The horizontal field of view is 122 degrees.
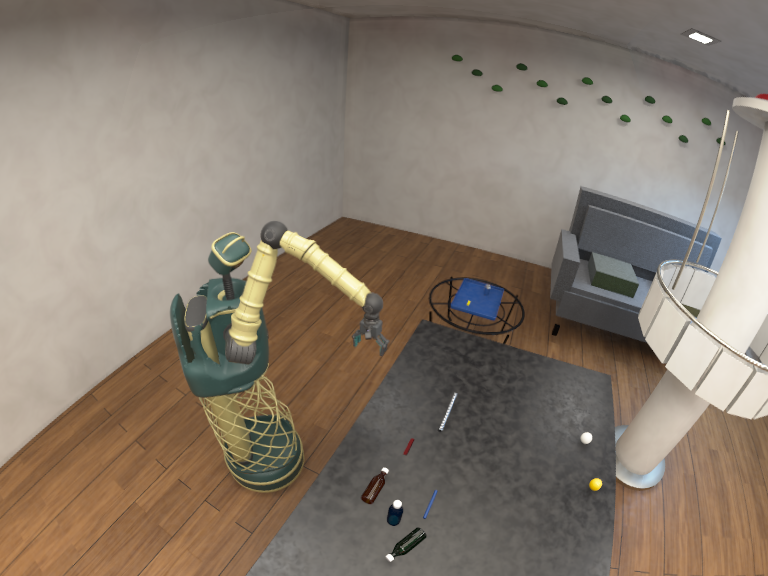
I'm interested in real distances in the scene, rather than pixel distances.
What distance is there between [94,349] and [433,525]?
319.6cm

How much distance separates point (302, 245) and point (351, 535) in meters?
1.094

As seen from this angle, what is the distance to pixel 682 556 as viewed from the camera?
145.8 cm

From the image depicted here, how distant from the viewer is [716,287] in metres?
1.533

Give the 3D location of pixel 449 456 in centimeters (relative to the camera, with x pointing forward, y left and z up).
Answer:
(136.9, -27.2, -70.1)

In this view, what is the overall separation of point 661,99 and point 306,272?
5.388 meters

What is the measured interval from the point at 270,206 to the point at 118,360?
2682 mm

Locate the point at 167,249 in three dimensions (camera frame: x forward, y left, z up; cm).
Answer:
(314.3, 216.6, 38.5)

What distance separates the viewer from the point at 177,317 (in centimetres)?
145.0

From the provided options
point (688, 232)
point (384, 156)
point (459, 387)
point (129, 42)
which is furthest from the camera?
point (384, 156)

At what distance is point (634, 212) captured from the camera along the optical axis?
3348 millimetres

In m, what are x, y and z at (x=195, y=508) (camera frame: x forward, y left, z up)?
(1.871, 1.266, -1.481)

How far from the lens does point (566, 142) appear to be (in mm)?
4236

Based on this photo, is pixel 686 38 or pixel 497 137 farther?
pixel 497 137

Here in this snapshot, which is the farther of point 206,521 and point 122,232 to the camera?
point 122,232

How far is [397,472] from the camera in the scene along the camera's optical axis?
1.297 metres

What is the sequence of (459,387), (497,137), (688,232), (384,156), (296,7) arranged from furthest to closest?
(384,156)
(497,137)
(296,7)
(688,232)
(459,387)

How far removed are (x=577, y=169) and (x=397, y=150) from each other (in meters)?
2.735

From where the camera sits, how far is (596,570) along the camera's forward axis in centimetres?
87.5

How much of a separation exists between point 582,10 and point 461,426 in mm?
3830

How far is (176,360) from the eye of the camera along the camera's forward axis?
3037 mm

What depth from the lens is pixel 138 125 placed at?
239.5cm

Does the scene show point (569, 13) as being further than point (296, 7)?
No
